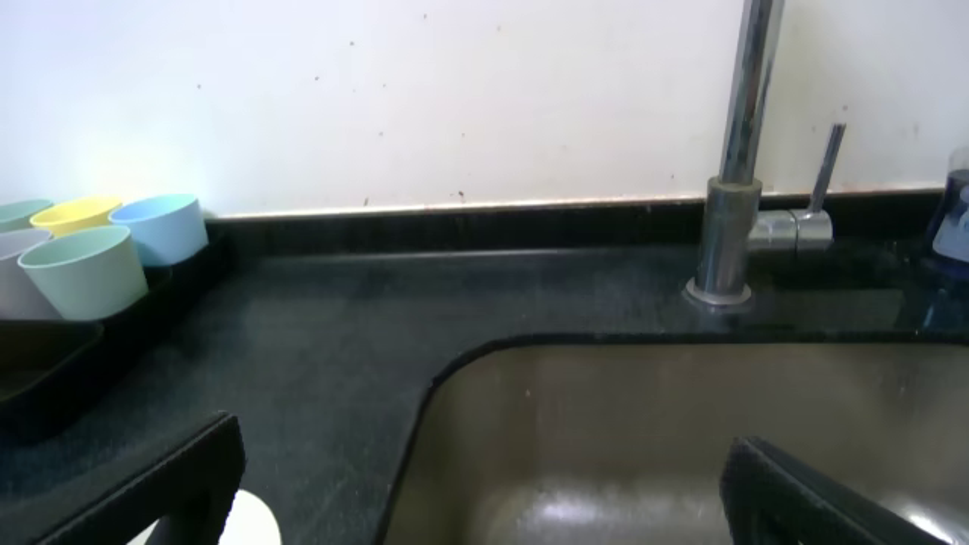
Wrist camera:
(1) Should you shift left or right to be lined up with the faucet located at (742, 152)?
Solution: My answer: right.
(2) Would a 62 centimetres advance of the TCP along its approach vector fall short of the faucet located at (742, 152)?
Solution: No
